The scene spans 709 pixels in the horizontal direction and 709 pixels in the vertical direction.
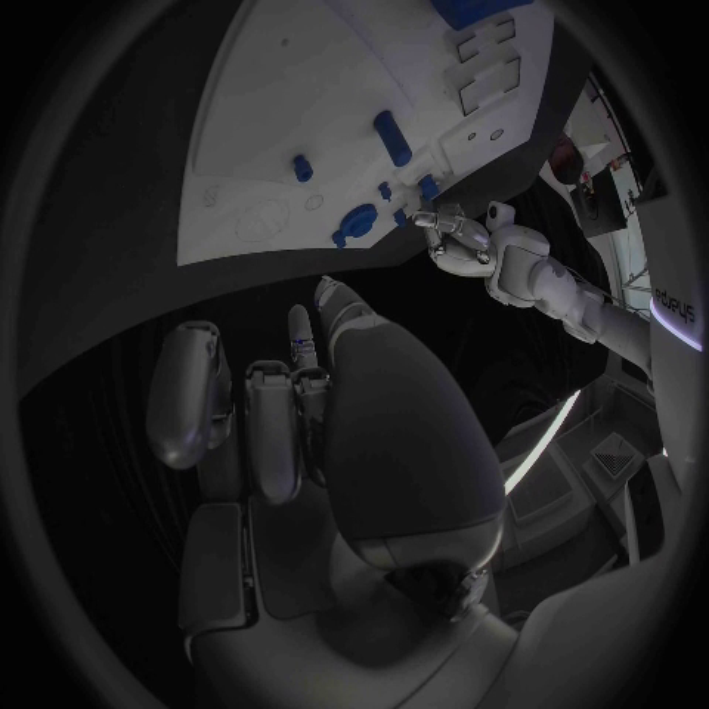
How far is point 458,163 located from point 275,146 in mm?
264

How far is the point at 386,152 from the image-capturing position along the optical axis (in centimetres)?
16.8

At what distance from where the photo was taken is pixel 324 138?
11.3 centimetres

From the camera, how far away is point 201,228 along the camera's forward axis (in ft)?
0.452

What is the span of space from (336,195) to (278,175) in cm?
10.0

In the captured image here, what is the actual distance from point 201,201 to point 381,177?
7.94 inches

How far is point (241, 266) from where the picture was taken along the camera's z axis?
246 mm

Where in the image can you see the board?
[294, 120]

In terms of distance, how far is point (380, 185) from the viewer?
222 mm

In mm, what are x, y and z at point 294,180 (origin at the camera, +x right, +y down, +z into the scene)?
(-47, -117, 139)

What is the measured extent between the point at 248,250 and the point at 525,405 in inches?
58.72

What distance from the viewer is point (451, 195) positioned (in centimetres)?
33.5

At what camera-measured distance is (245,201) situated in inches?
5.72

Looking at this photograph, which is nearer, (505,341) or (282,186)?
(282,186)

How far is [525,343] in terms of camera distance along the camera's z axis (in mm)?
904

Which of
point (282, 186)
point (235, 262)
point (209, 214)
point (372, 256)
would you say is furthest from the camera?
point (372, 256)

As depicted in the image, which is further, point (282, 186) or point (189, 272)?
point (189, 272)

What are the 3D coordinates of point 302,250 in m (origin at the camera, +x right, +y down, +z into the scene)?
(-0.079, -0.137, 0.303)
